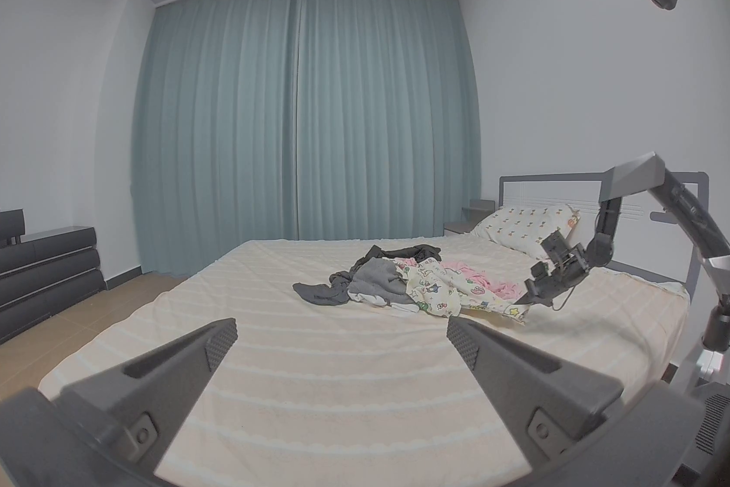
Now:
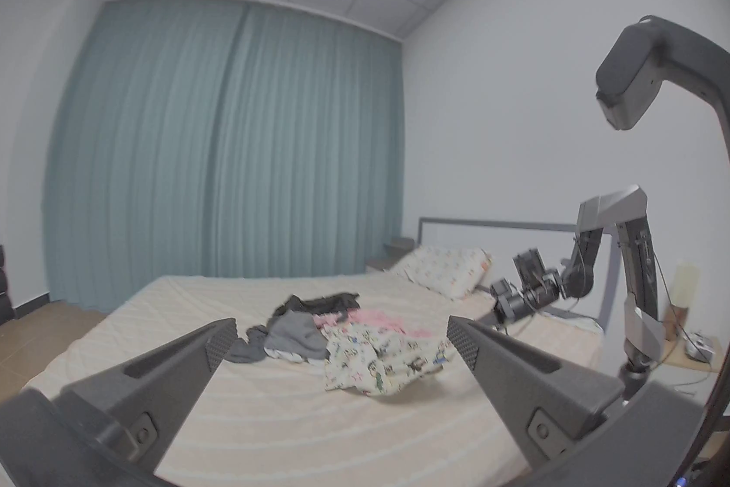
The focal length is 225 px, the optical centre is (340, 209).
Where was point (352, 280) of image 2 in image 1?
[432, 240]
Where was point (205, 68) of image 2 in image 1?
[268, 48]
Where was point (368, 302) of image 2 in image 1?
[449, 258]
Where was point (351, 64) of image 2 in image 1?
[411, 23]
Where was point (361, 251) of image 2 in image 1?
[439, 214]
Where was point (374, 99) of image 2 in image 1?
[440, 56]
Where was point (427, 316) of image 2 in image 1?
[512, 272]
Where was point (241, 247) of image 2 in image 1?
[320, 212]
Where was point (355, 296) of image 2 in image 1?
[437, 250]
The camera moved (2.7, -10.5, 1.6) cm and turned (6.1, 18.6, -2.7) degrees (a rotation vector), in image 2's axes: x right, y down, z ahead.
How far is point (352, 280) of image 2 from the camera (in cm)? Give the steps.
Same point in image 1: (432, 240)
Lens distortion: small
Without the rotation = (432, 240) rotated by (-6.1, -18.6, 2.7) degrees = (353, 264)
Disparity in y = 264 - 280 = -16 px
Pixels from centre = 264 - 209 = 55 px
Depth = (focal length * move down - pixels from centre * move ahead) / disparity = (225 * (-10.5) - 55 * 1.6) / (-16) = (-2362.5 - 88) / (-16) = -2450.5 / (-16) = 153.2 cm
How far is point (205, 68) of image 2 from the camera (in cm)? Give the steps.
Same point in image 1: (268, 48)
Lens distortion: too large to triangulate
Estimated depth: about 151.3 cm
